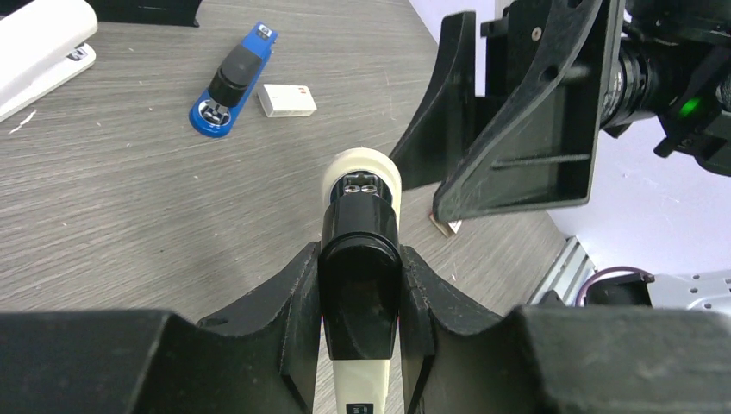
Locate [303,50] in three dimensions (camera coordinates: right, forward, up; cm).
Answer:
(-7.9, 47.2, 20.2)

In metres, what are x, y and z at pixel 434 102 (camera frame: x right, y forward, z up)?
(0.042, 0.222, 0.064)

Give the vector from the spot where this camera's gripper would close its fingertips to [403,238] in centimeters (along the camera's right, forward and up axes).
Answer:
(4.7, 28.2, -1.6)

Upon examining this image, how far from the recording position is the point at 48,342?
1.25 inches

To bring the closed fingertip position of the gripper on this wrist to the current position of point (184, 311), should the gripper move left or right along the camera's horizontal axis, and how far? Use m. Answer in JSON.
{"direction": "left", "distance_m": 0.125}

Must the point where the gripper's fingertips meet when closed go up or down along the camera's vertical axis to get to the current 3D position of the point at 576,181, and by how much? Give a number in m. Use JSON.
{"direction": "up", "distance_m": 0.032}

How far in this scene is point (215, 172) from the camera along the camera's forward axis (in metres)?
0.323

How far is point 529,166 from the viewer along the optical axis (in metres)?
0.180

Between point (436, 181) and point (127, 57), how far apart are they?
0.947 ft

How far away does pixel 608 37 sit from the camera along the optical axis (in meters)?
0.158

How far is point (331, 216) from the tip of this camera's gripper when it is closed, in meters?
0.027

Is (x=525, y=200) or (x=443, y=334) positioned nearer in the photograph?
(x=443, y=334)

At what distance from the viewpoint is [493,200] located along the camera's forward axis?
17.6 cm

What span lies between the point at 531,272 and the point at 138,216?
52.6 centimetres

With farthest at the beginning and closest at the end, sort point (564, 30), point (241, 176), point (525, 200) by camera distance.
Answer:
point (241, 176) → point (525, 200) → point (564, 30)

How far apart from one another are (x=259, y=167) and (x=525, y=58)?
246 mm

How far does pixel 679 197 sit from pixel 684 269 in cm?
13.3

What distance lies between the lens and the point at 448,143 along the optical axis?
233 millimetres

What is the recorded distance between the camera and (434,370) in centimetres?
7.0

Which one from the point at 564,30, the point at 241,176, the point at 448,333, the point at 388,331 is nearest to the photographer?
the point at 448,333

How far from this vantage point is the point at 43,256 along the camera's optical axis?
0.744ft

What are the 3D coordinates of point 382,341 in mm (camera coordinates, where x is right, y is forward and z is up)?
(6, 133, -47)

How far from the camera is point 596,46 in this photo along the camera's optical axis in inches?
6.34

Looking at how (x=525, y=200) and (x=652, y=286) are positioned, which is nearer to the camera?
(x=525, y=200)

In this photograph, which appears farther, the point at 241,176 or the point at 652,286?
the point at 652,286

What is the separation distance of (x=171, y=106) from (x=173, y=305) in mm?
175

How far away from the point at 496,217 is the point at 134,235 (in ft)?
1.594
